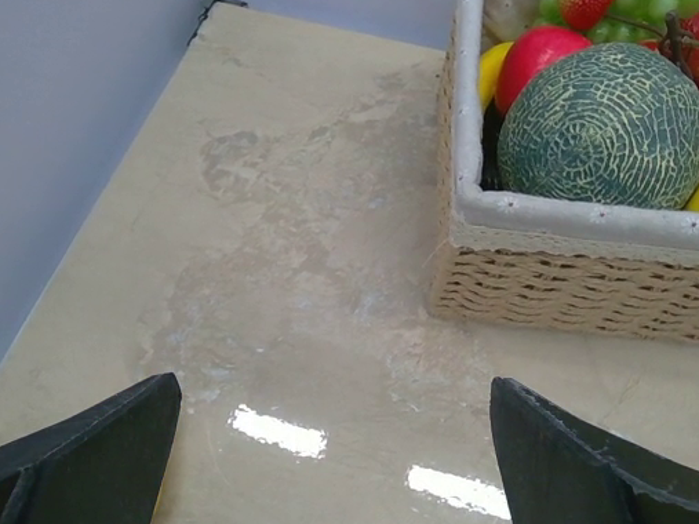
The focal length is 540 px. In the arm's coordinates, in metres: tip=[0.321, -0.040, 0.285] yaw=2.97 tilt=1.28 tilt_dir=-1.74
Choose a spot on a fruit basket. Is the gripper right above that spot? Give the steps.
Fruit basket: pixel (520, 258)
Going straight down, the gripper lands at: (349, 494)
Error right in the image ≈ 0.110 m
Error up in the image ≈ 0.130 m
Image right, in the arm's axes = (cos(yaw), sin(yaw)) = (cos(2.97), sin(2.97)) = (-0.985, 0.171)
Image up, in the arm's axes = (-sin(yaw), cos(yaw)) = (-0.171, -0.985)
Move = error right × image right + error up × image up = 0.110 × (-0.985, 0.171) + 0.130 × (-0.171, -0.985) = (-0.131, -0.109) m
New position = tip + move = (0.321, -0.040) + (-0.131, -0.109) = (0.190, -0.149) m
Distance to move = √((-0.131)² + (-0.109)²) = 0.170 m
Lined up (within 0.02 m)? 0.170 ≥ 0.02, so no
